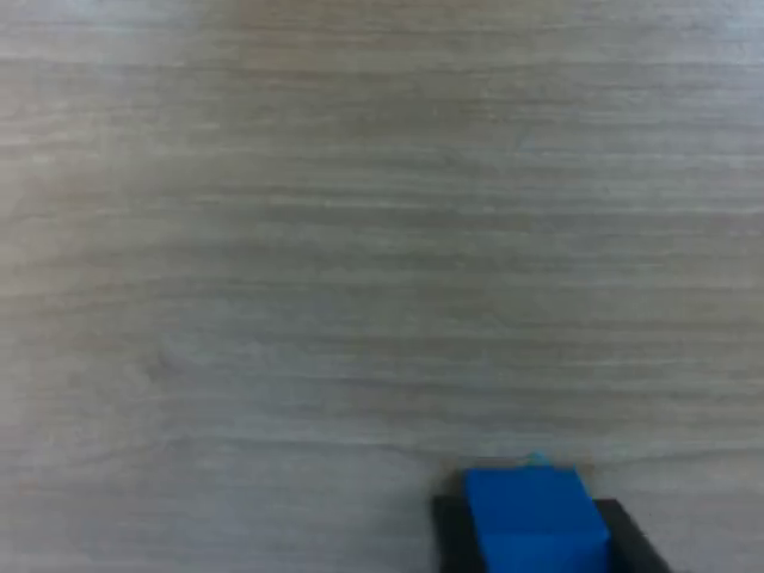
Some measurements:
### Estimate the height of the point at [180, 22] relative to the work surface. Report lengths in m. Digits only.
0.000

